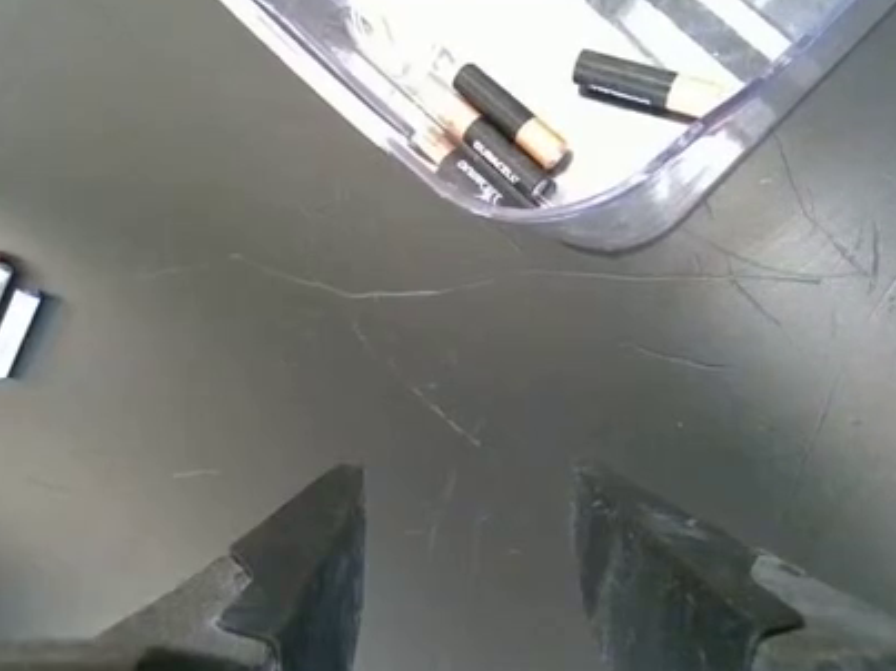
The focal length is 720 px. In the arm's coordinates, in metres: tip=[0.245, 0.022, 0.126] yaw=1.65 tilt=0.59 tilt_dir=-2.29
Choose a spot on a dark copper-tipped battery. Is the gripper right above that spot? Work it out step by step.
Dark copper-tipped battery: at (483, 92)
Spot straight below the gripper: (598, 451)
Gap right in the picture ≈ -0.032 m
Gap up in the picture ≈ 0.114 m
Picture right, in the arm's axes = (cos(yaw), sin(yaw)) = (cos(1.65), sin(1.65)) = (-0.079, 0.997)
Picture up, in the arm's axes = (-sin(yaw), cos(yaw)) = (-0.997, -0.079)
Move = gap right * picture right + gap up * picture up = -0.032 * (-0.079, 0.997) + 0.114 * (-0.997, -0.079) = (-0.111, -0.041) m
Target = tip + move = (0.245, 0.022) + (-0.111, -0.041) = (0.134, -0.019) m
Length of the move = sqrt((-0.111)^2 + (-0.041)^2) = 0.118 m
Lined up (within 0.02 m)? 0.118 >= 0.02, so no
